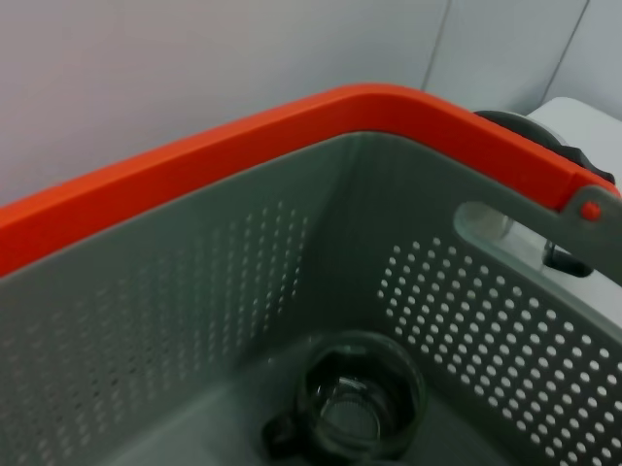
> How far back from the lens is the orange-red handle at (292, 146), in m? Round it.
The depth is 0.29 meters.
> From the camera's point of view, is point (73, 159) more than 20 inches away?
No
